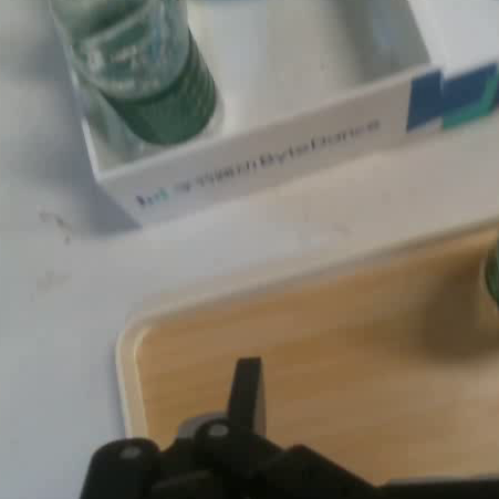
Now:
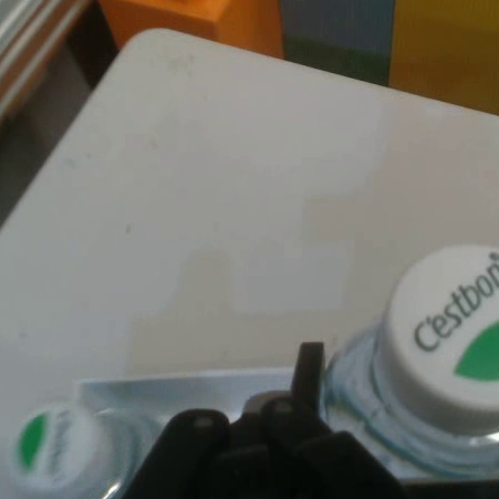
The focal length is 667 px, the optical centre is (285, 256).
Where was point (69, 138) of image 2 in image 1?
out of view
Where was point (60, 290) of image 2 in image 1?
out of view
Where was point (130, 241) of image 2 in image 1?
out of view
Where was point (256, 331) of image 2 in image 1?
out of view
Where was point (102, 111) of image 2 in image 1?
out of view
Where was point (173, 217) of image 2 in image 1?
out of view
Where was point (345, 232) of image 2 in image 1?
out of view
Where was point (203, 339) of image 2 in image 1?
out of view
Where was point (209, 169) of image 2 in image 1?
out of view
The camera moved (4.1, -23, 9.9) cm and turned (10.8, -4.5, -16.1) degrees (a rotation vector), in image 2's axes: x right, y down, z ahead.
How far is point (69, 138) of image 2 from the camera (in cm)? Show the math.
Match in image 1: out of view, so can't triangulate
Depth by eye ≈ 52.4 cm
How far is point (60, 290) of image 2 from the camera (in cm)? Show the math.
Match in image 1: out of view, so can't triangulate
Depth by eye ≈ 46.5 cm
